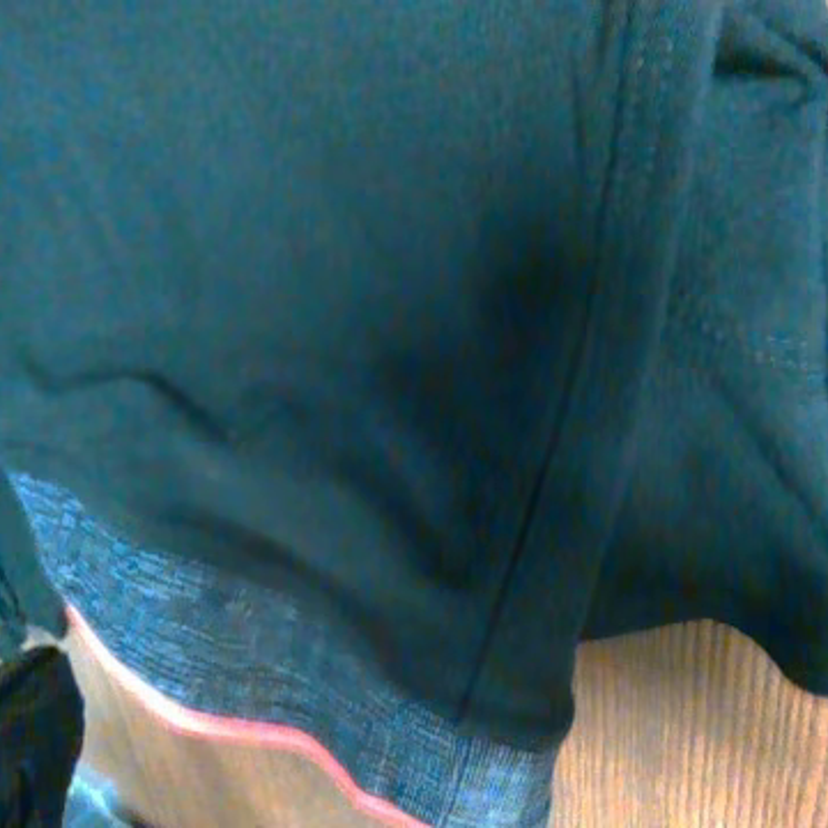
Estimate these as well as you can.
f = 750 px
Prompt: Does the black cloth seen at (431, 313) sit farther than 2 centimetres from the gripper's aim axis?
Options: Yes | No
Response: Yes

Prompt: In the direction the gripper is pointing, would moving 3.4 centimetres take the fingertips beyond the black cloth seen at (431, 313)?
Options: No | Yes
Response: No

